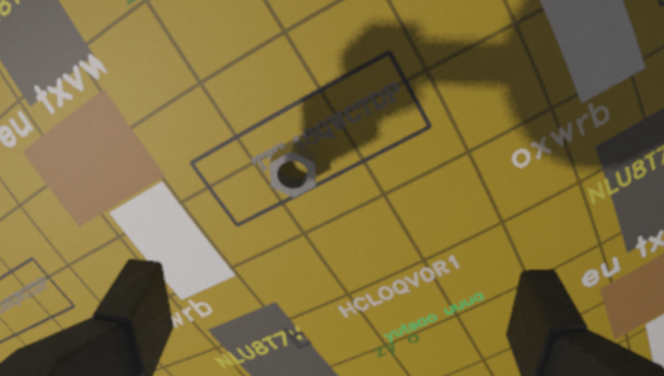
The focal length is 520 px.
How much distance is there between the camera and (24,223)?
169mm

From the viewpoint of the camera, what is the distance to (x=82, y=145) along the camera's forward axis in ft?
0.507

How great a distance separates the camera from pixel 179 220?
0.545 feet

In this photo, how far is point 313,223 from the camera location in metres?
0.165

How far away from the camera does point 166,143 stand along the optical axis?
154mm

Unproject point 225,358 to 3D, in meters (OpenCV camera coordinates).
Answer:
(-0.042, 0.067, 0.195)

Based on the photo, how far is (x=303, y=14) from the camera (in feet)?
0.443

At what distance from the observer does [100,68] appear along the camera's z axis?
143 millimetres

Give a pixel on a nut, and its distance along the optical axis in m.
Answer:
[291, 182], 0.155 m

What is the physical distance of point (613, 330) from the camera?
0.188 meters

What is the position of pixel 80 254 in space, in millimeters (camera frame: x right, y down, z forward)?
(-91, 26, 175)
